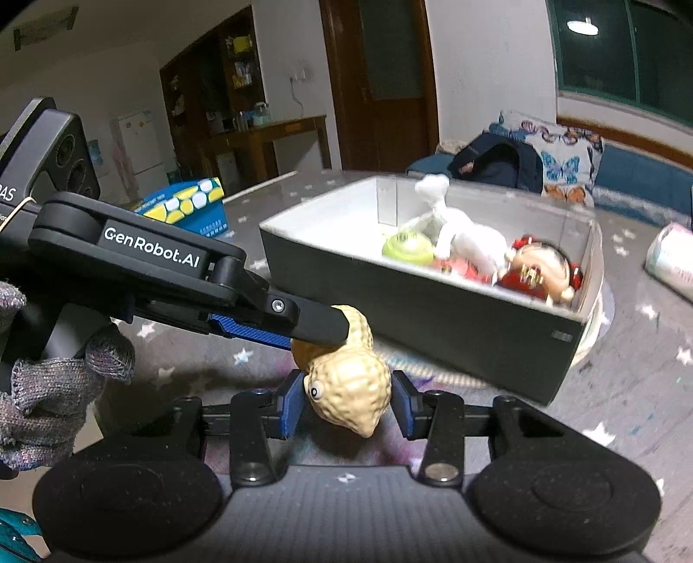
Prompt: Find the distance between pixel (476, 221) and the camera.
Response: The depth is 32.9 cm.

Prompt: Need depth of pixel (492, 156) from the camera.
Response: Roughly 112.7 cm.

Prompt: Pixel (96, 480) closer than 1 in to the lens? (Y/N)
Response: N

